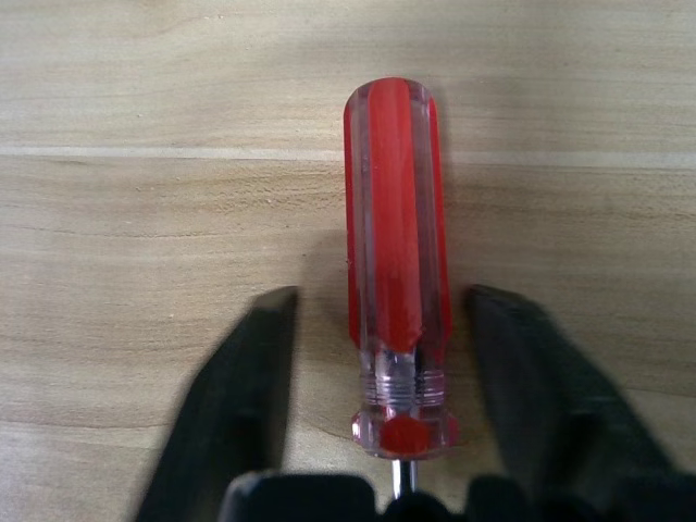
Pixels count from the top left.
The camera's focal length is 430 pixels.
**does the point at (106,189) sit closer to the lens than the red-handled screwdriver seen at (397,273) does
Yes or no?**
no

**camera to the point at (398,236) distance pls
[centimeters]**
9.4

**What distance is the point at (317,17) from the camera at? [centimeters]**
13.0

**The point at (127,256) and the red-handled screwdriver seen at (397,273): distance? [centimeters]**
8.1

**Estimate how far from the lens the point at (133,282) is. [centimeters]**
12.2

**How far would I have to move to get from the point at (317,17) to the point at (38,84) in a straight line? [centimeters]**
9.6

